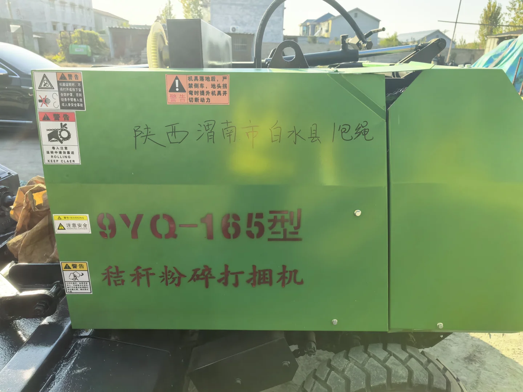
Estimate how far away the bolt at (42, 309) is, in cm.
103.0
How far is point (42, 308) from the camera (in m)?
1.01
